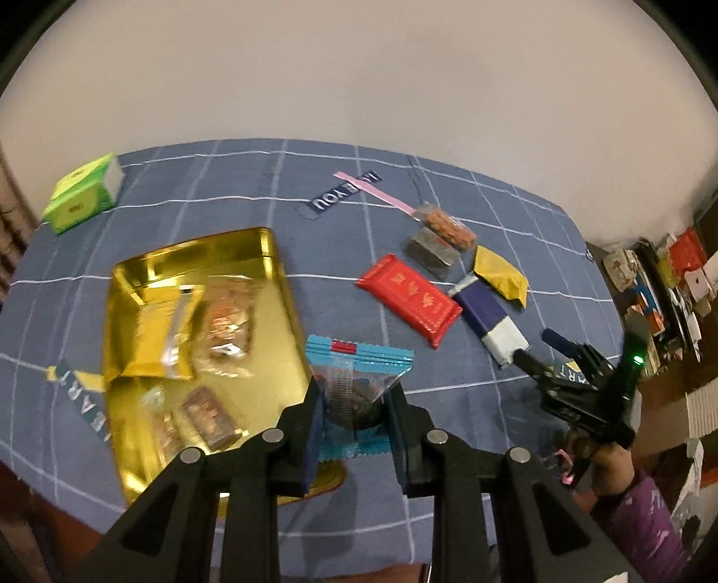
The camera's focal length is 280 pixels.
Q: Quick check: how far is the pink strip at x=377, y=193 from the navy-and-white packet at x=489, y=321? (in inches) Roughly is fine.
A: It's about 9 in.
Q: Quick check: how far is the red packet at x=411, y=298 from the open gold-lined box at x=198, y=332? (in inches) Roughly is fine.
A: It's about 9 in.
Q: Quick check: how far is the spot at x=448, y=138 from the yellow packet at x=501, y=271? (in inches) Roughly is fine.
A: It's about 12 in.
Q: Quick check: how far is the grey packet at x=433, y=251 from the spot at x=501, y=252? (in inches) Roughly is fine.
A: It's about 6 in.
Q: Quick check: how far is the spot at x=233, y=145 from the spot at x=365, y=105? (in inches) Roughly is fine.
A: It's about 9 in.
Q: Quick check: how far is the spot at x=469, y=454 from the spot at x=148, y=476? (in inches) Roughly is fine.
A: It's about 10 in.
